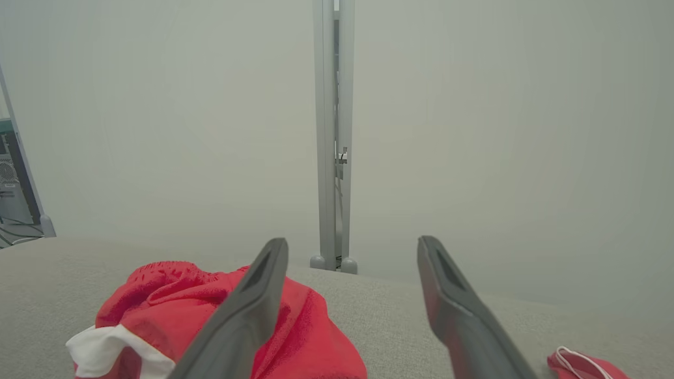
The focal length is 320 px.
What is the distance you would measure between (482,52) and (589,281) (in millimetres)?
463

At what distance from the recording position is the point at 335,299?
0.366 m

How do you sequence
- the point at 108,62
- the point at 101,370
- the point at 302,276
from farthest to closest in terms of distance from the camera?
the point at 108,62 → the point at 302,276 → the point at 101,370

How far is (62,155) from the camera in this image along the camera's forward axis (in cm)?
92.6

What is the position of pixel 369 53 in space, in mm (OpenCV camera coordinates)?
(60, -247, 607)

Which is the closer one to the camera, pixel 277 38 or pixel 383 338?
pixel 383 338

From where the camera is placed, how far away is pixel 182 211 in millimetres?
841

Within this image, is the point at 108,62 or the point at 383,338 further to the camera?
the point at 108,62

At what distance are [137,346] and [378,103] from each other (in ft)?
1.785

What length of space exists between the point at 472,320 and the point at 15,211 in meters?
2.019

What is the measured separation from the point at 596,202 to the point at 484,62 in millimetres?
309

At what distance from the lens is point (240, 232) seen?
79.8 centimetres

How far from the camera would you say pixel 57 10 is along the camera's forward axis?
2.626ft

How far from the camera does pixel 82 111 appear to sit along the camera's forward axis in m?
0.858

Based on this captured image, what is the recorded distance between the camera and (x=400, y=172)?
64.2 cm

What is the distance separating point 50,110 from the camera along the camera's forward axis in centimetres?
89.5

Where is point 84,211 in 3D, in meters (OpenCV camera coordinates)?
(-0.747, 0.065, 0.962)

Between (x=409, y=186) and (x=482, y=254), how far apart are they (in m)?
0.201

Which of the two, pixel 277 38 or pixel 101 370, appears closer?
pixel 101 370

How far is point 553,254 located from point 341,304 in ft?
1.513

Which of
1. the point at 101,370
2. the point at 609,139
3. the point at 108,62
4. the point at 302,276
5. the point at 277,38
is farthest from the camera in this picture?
the point at 108,62

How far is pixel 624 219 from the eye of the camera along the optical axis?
1.722 feet

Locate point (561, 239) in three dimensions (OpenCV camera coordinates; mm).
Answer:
(414, 91, 569)
